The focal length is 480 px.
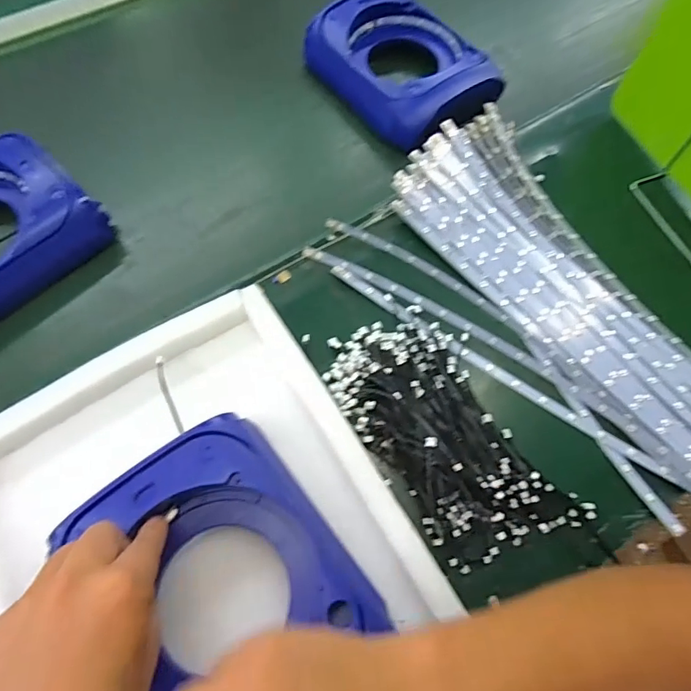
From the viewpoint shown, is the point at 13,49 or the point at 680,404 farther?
the point at 13,49

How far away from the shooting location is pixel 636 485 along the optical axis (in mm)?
418

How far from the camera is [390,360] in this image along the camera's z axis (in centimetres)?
44.9

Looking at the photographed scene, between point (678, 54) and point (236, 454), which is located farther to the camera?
point (678, 54)

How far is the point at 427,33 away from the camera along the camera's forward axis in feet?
2.055

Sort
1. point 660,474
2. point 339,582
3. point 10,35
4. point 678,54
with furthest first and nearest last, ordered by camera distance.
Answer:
point 10,35, point 678,54, point 660,474, point 339,582

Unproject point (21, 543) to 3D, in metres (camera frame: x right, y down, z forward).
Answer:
(-0.260, 0.159, 0.393)

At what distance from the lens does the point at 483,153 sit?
0.524m

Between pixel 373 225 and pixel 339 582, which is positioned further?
pixel 373 225

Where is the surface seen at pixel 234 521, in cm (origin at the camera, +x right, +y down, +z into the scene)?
(-8.4, 13.3, 36.9)

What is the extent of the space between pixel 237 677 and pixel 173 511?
14.3 centimetres

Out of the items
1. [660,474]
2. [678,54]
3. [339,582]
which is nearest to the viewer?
[339,582]

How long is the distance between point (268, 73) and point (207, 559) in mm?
884

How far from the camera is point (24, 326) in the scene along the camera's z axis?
19.64 inches

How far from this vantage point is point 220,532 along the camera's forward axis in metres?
0.368

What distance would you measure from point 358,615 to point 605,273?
38.5cm

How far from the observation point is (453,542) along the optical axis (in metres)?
0.391

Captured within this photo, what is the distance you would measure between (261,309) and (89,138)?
2.133ft

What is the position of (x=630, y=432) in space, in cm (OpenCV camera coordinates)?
(25.4, 7.8, 43.0)

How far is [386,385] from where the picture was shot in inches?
17.04

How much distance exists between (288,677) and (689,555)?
840 mm

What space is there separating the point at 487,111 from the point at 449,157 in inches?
3.61

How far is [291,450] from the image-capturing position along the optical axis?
40.3 centimetres
